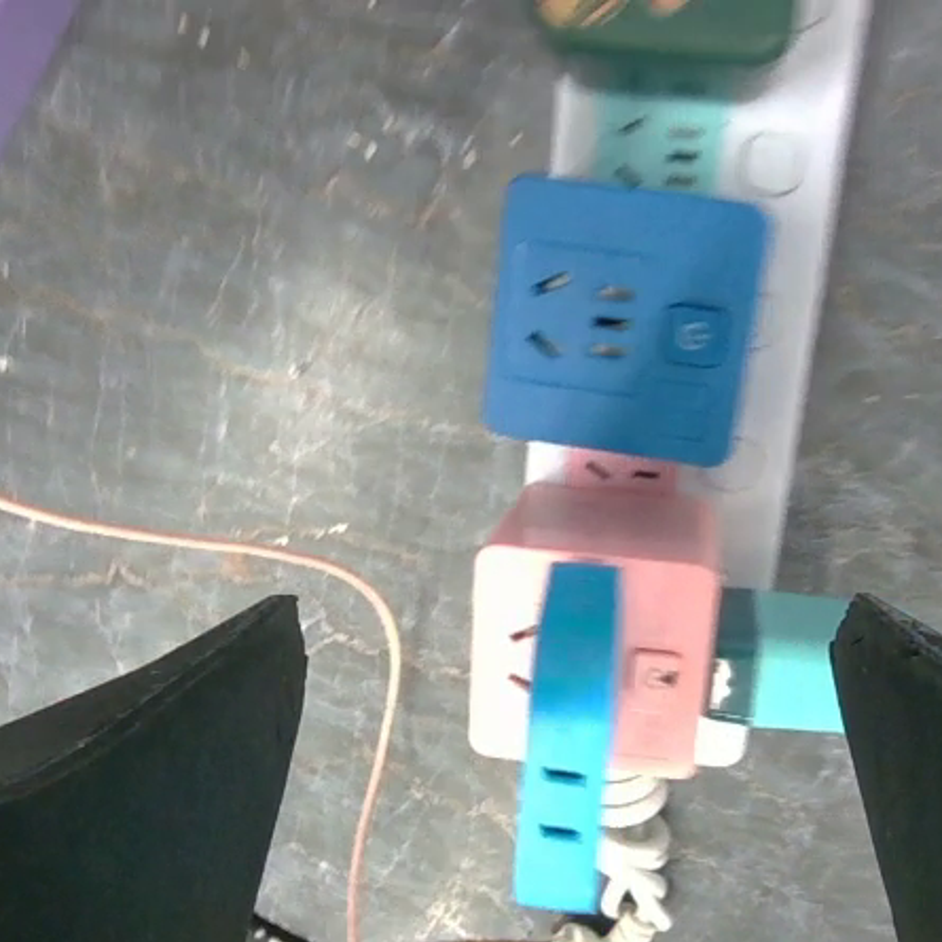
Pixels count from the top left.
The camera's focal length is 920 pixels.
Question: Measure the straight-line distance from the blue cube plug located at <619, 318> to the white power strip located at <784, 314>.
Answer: I'd say 7.5 cm.

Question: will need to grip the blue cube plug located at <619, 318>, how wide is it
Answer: 5.8 cm, roughly.

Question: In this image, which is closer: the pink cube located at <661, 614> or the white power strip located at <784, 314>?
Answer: The pink cube is nearer.

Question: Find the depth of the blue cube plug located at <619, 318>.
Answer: Around 20.4 cm.

